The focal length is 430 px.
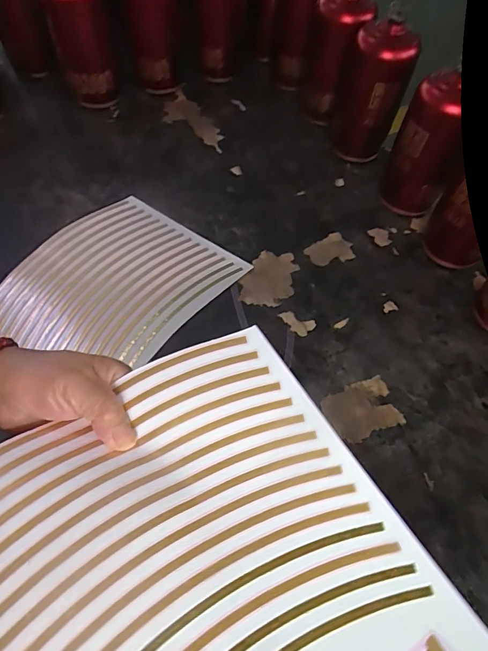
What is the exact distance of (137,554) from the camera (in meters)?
0.247

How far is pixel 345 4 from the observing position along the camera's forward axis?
0.564m

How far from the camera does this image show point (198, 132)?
66.1 cm

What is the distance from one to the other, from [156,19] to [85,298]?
0.455 meters

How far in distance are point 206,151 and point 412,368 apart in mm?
424

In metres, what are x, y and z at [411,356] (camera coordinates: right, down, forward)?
(0.188, 0.035, 0.480)

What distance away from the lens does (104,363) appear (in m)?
0.303

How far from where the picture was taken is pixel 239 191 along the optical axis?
1.964 ft

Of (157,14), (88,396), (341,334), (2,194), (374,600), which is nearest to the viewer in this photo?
(374,600)

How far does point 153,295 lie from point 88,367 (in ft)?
0.696

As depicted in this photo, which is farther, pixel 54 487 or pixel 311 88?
pixel 311 88

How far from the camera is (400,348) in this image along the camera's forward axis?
1.595 feet

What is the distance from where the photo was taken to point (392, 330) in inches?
19.54

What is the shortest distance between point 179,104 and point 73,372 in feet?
1.849

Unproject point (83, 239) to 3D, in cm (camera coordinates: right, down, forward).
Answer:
(-20.1, -10.7, 53.4)

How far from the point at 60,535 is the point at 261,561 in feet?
0.383

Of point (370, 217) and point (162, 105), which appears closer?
point (370, 217)

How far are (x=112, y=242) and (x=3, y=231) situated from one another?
0.138m

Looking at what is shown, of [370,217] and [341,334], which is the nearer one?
[341,334]

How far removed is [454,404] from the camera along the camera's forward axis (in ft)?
1.486

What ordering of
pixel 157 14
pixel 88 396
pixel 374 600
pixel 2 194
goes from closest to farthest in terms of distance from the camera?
pixel 374 600 → pixel 88 396 → pixel 2 194 → pixel 157 14

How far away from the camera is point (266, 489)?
27.3cm

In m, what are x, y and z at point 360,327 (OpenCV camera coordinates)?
(0.135, 0.002, 0.497)
